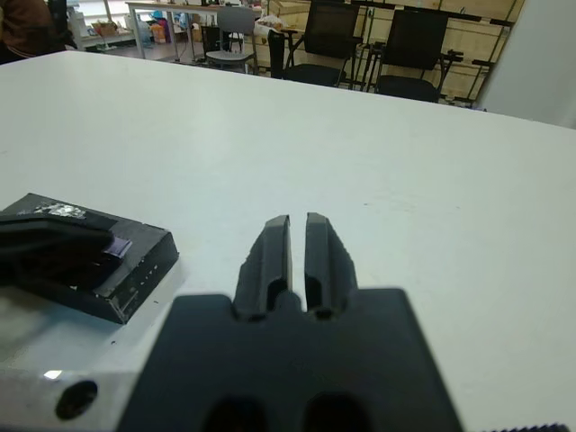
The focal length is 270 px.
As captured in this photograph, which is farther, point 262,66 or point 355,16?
point 262,66

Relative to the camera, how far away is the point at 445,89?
2393 millimetres

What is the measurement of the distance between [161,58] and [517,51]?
14.020ft

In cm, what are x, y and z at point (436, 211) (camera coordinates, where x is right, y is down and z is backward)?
(13.3, -1.8, -25.4)

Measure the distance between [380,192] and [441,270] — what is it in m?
0.107

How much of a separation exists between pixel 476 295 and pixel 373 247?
75 mm

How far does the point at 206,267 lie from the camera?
0.182m

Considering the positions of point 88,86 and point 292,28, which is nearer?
point 88,86

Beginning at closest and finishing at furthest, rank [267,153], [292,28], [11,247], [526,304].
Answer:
[11,247], [526,304], [267,153], [292,28]

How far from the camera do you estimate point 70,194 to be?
233 mm

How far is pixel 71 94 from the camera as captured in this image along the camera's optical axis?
444 millimetres

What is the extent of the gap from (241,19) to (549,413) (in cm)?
307.5

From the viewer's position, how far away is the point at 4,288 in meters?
0.157

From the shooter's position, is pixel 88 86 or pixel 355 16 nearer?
pixel 88 86

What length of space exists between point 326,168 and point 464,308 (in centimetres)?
19.5

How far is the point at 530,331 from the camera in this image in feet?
0.526

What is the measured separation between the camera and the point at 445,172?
1.055 feet

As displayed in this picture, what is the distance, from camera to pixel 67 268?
14.2 centimetres

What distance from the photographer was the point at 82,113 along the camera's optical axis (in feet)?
1.248

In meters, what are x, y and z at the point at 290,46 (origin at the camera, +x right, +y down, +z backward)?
(-0.058, -1.572, -2.265)

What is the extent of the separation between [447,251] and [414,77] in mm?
2643

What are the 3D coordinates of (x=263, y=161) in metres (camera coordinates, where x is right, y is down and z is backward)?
(-0.039, -0.080, -0.308)

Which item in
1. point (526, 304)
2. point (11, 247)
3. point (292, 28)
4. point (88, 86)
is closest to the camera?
point (11, 247)
